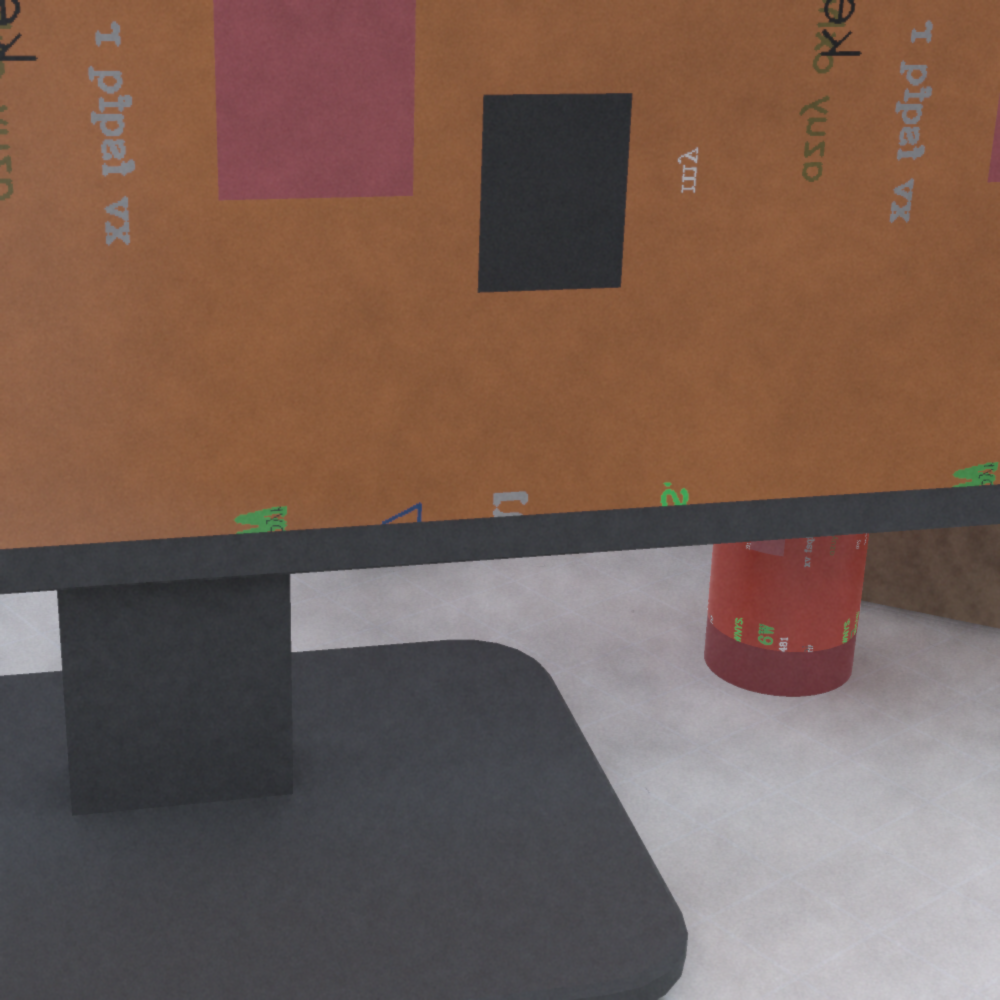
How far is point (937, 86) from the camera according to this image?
0.421 meters

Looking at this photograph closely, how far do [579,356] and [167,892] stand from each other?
157 millimetres

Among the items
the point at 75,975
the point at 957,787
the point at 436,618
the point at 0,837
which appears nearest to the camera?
the point at 75,975

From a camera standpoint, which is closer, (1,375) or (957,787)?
(1,375)

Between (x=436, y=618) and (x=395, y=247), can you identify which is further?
(x=436, y=618)

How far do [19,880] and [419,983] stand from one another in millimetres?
101

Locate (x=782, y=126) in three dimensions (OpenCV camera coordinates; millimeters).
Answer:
(64, -85, 416)

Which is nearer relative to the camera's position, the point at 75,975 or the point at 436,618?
the point at 75,975

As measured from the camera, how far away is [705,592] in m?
0.607

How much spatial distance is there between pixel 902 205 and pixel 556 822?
0.173m

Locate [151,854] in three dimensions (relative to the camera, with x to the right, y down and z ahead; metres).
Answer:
(-0.084, 0.085, 0.438)

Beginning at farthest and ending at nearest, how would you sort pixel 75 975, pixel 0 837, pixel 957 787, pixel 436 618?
pixel 436 618 > pixel 957 787 > pixel 0 837 > pixel 75 975

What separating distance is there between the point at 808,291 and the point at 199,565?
157mm

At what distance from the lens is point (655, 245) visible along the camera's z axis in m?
0.420

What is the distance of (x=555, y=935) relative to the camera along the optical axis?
1.358 feet

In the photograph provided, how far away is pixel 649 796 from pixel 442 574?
0.149m

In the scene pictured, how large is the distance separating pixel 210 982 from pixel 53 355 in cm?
14.0

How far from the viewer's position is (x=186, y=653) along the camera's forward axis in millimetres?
443

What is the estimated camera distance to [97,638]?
436 millimetres

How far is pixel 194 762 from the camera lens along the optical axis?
455 mm

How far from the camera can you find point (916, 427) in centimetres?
45.5

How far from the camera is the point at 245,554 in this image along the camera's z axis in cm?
42.6

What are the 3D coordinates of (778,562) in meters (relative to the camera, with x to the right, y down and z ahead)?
(0.080, 0.018, 0.526)
